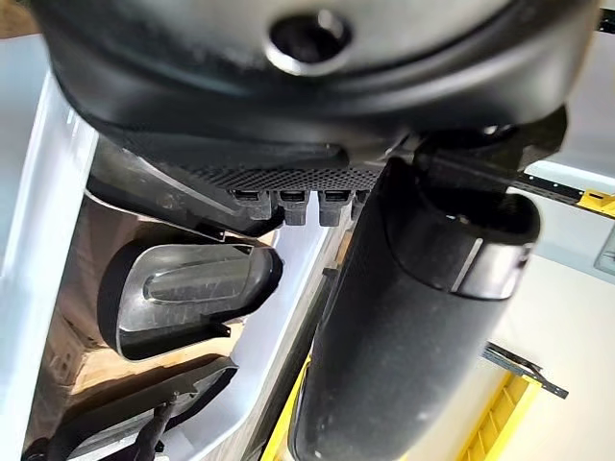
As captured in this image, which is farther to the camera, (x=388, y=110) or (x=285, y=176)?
(x=285, y=176)

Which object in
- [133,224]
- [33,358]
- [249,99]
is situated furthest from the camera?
[133,224]

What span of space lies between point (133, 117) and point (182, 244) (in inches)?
11.37

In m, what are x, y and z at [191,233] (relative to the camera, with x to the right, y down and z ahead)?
(-0.144, -0.014, 0.320)

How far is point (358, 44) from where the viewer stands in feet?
0.129

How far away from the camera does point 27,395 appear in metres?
0.195

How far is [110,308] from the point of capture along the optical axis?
0.904 feet

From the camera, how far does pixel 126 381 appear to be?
1.174 ft

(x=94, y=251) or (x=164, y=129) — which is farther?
(x=94, y=251)

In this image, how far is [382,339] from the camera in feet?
0.214

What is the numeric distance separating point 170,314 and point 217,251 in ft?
0.290

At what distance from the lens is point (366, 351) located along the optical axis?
2.66 inches

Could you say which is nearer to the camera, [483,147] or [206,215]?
[483,147]

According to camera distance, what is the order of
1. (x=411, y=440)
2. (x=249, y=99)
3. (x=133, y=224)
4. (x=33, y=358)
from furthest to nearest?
(x=133, y=224) > (x=33, y=358) > (x=411, y=440) > (x=249, y=99)

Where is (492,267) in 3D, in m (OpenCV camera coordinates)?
(0.032, 0.004, 0.055)

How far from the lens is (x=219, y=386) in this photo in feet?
1.663

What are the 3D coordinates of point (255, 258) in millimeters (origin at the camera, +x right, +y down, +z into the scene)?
(-100, 19, 430)

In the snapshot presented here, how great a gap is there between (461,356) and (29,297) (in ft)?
0.826

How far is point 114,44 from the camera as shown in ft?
0.131

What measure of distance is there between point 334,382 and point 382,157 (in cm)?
5.7

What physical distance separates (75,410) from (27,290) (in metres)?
0.229

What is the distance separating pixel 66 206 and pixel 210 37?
0.652ft

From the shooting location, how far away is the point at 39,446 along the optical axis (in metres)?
0.324
